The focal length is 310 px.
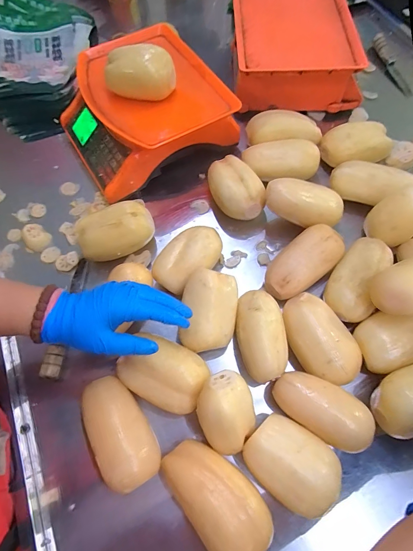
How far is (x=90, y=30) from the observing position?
777mm

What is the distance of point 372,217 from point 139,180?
0.406m

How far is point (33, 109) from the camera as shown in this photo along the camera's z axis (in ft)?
2.138

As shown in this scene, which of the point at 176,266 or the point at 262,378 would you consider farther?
the point at 176,266

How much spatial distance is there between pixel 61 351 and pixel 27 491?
0.175 metres

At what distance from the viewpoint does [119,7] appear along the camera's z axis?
89.6 centimetres

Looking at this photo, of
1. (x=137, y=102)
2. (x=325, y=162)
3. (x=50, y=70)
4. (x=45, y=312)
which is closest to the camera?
(x=45, y=312)

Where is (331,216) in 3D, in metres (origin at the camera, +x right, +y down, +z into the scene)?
(0.208, -0.098, 0.503)

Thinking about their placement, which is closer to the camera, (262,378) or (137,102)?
(262,378)

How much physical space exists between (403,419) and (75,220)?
1.936 feet

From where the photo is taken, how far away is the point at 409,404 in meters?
0.367

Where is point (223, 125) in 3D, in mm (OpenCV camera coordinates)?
(31, -271, 549)

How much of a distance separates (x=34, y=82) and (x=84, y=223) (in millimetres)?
445

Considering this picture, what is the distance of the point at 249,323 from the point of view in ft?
1.402

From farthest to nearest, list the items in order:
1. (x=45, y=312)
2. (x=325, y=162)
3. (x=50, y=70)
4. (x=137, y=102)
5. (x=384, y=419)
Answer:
1. (x=50, y=70)
2. (x=325, y=162)
3. (x=137, y=102)
4. (x=384, y=419)
5. (x=45, y=312)

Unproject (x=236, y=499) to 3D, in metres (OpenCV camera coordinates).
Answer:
(0.034, 0.249, 0.350)

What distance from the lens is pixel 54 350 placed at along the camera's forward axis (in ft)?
1.495

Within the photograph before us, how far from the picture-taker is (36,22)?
75.3cm

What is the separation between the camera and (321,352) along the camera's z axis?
41.0 cm

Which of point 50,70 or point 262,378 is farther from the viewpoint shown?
point 50,70

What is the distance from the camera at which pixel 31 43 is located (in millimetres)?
730

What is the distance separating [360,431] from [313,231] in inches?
11.03

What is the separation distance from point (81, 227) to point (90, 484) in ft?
1.383
